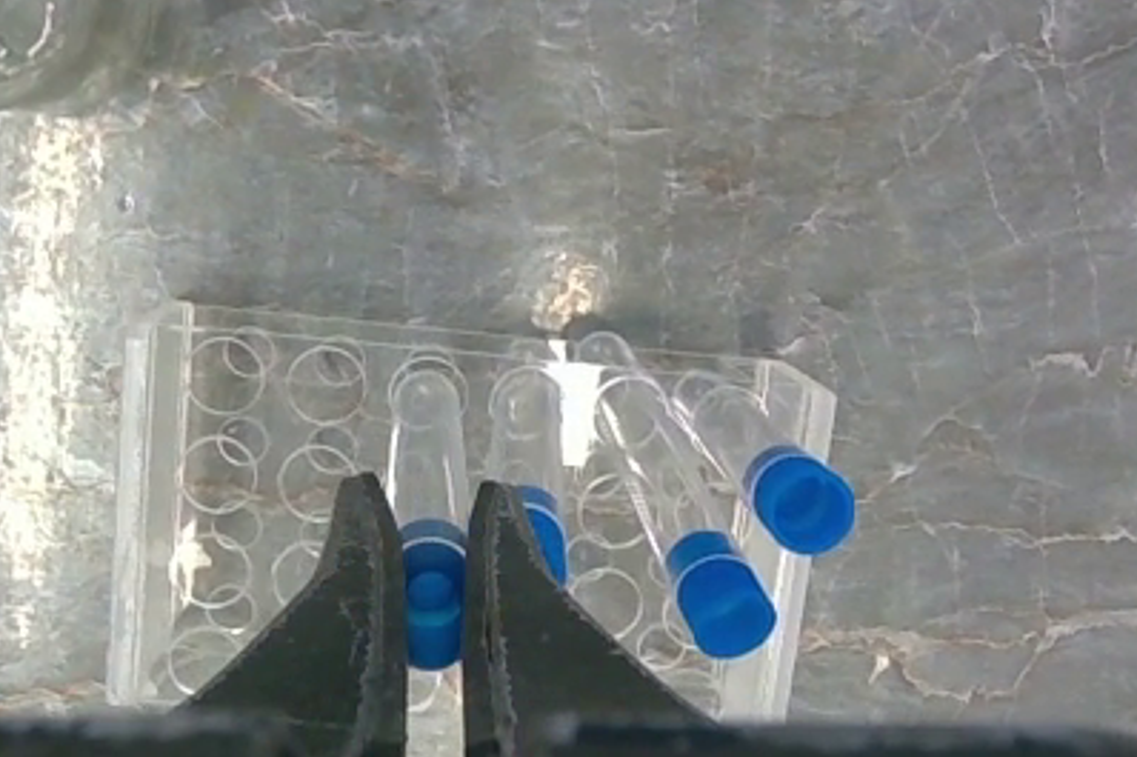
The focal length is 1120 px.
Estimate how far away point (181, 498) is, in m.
0.244
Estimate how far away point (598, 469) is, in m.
0.245
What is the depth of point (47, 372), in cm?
23.8
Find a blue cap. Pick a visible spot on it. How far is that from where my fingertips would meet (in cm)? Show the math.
Where the fingertips would meet: pixel (445, 510), depth ~ 14.9 cm
Blue cap: pixel (804, 509), depth ~ 16.7 cm
Ahead = object depth - fingertip depth = 16.7 - 14.9 = 1.8 cm
Right of the fingertips ~ 5.3 cm
Down from the fingertips ~ 0.3 cm
Straight-line distance = sqrt(ahead**2 + right**2 + down**2) = sqrt(1.8**2 + 5.3**2 + 0.3**2) = 5.6 cm
